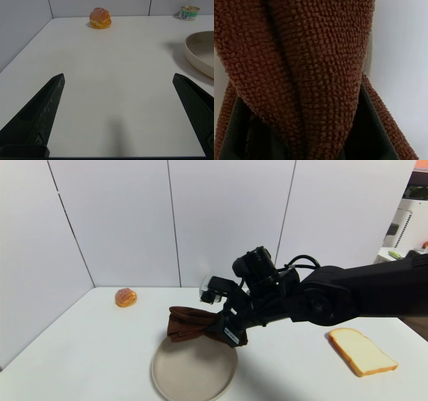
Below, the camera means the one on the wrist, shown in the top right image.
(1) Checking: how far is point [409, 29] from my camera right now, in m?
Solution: About 0.296 m.
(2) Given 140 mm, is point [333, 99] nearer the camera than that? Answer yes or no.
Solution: yes
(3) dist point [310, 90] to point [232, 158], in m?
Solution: 0.024 m
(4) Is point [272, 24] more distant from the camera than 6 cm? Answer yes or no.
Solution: yes
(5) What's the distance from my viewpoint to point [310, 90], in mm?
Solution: Point [310, 90] sits about 84 mm away.
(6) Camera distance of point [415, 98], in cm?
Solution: I'd estimate 29.1 cm.
